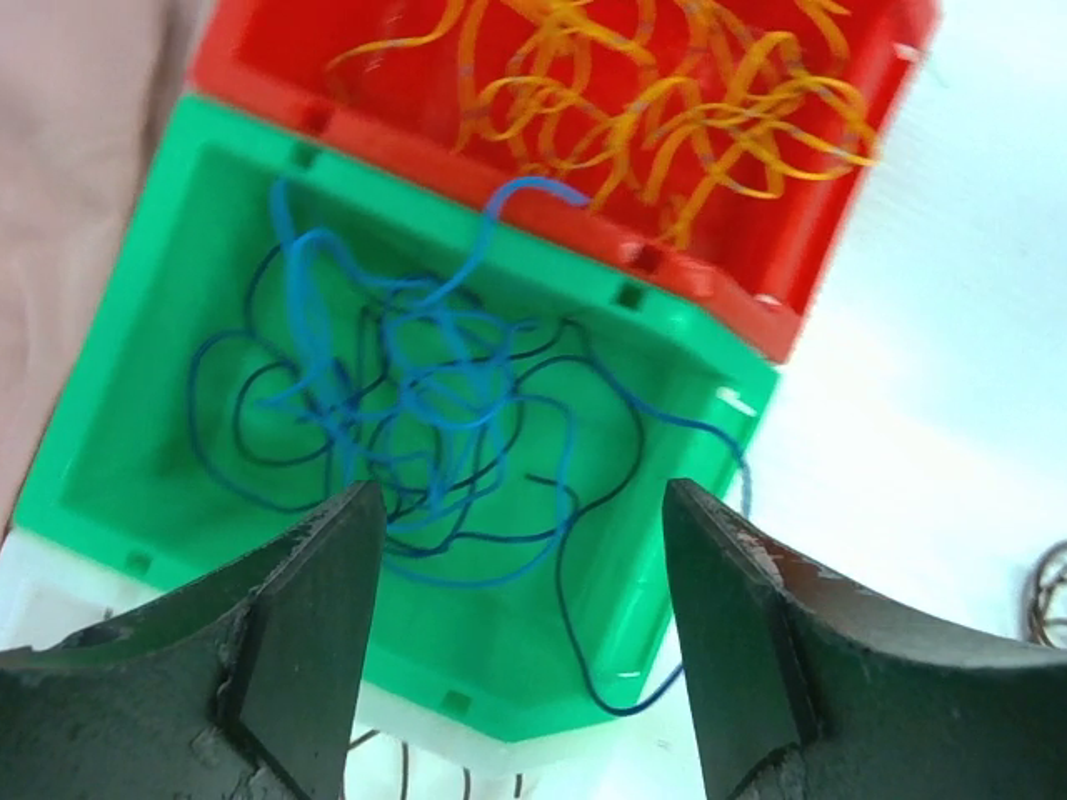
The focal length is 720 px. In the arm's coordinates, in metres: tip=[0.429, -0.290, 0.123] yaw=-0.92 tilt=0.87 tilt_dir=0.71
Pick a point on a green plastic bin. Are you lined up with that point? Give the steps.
Green plastic bin: pixel (130, 400)
Where the gripper would land if lowered straight down: (545, 452)
Error right in the image: about -0.110 m
Error up in the image: about 0.019 m
Image right, in the arm's axes = (cos(yaw), sin(yaw)) = (cos(-0.92), sin(-0.92)) = (0.606, -0.796)
Image up, in the arm's axes = (-sin(yaw), cos(yaw)) = (0.796, 0.606)
Move = error right * image right + error up * image up = -0.110 * (0.606, -0.796) + 0.019 * (0.796, 0.606) = (-0.052, 0.099) m
Goal = tip + move = (0.429, -0.290) + (-0.052, 0.099) = (0.377, -0.191) m
Distance to move = sqrt((-0.052)^2 + 0.099^2) = 0.112 m
Lined up (within 0.02 m)? 0.112 >= 0.02, so no
